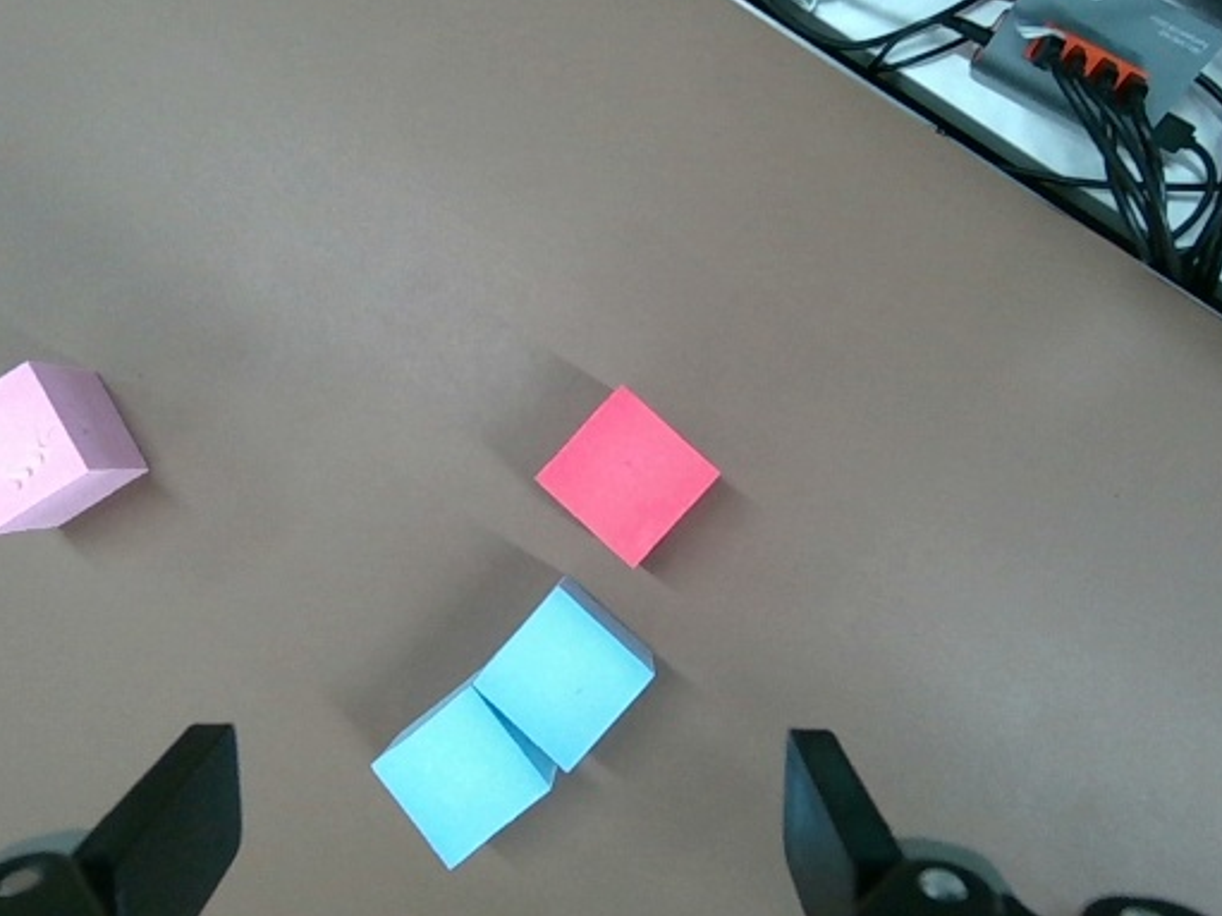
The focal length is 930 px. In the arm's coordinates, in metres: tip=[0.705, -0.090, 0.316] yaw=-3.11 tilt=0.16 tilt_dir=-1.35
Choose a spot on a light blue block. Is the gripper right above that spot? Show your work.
Light blue block: at (565, 678)
Going straight down, the gripper lands at: (567, 607)
Gap right in the picture ≈ -0.001 m
Gap up in the picture ≈ -0.032 m
Picture right, in the arm's axes = (cos(yaw), sin(yaw)) = (cos(-3.11), sin(-3.11)) = (-1.000, -0.032)
Picture up, in the arm's axes = (-sin(yaw), cos(yaw)) = (0.032, -1.000)
Move = gap right × picture right + gap up × picture up = -0.001 × (-1.000, -0.032) + (-0.032) × (0.032, -1.000) = (0.000, 0.032) m
New position = tip + move = (0.705, -0.090) + (0.000, 0.032) = (0.705, -0.058) m
Distance to move = √(0.000² + 0.032²) = 0.032 m
Lined up (within 0.02 m)? 0.032 ≥ 0.02, so no
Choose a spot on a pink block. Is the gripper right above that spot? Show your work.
Pink block: at (39, 446)
Going straight down, the gripper lands at: (567, 607)
Gap right in the picture ≈ -0.250 m
Gap up in the picture ≈ 0.080 m
Picture right, in the arm's axes = (cos(yaw), sin(yaw)) = (cos(-3.11), sin(-3.11)) = (-1.000, -0.032)
Picture up, in the arm's axes = (-sin(yaw), cos(yaw)) = (0.032, -1.000)
Move = gap right × picture right + gap up × picture up = -0.250 × (-1.000, -0.032) + 0.080 × (0.032, -1.000) = (0.253, -0.072) m
New position = tip + move = (0.705, -0.090) + (0.253, -0.072) = (0.958, -0.162) m
Distance to move = √(0.253² + (-0.072)²) = 0.263 m
Lined up (within 0.02 m)? 0.263 ≥ 0.02, so no
